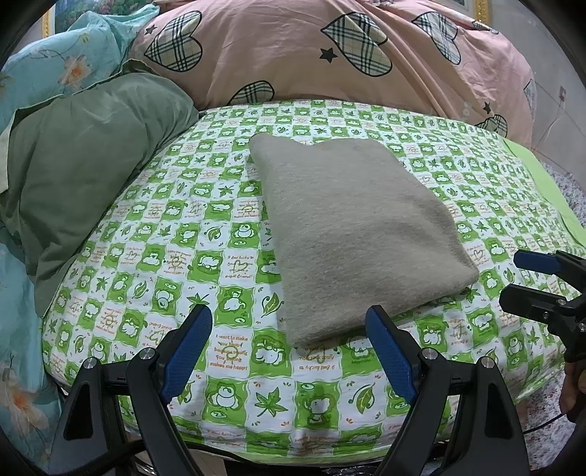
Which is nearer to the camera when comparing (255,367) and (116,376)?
(116,376)

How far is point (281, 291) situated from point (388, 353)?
0.480ft

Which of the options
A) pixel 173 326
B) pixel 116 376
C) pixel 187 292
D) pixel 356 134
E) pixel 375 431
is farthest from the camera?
pixel 356 134

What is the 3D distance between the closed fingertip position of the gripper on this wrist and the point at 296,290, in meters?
0.047

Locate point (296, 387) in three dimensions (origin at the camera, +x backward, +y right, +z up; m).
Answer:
(-0.160, 0.007, -0.116)

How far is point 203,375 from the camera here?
165mm

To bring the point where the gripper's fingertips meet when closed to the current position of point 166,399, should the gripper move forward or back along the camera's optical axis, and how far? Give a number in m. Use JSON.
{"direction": "back", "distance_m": 0.074}

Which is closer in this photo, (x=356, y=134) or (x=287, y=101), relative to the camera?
(x=356, y=134)

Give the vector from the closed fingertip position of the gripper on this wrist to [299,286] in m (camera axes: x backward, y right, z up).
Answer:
(-0.047, 0.009, 0.003)

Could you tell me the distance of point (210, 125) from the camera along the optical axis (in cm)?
46.7

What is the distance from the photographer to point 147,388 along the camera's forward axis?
0.053 m

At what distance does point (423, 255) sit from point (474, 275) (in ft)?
0.265

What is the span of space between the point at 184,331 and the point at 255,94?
601 mm

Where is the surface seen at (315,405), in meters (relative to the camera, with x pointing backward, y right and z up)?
(-0.149, 0.022, -0.128)

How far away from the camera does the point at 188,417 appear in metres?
0.140

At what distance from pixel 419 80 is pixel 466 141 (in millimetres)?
209

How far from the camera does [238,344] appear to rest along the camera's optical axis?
7.34 inches

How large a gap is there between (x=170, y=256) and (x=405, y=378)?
26.9 centimetres

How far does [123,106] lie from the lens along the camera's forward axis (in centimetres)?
30.6

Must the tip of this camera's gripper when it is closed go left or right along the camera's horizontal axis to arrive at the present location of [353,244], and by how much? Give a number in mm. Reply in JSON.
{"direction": "right", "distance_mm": 56}

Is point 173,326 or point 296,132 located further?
point 296,132

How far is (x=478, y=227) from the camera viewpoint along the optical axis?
258mm

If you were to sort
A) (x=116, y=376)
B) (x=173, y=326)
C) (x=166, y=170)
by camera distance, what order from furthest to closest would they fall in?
(x=166, y=170) > (x=173, y=326) > (x=116, y=376)

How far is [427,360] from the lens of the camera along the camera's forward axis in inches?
2.53

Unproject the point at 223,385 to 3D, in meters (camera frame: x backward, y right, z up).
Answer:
(-0.161, -0.055, -0.119)

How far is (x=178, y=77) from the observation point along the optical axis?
44.1 cm

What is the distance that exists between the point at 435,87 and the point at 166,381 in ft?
2.526
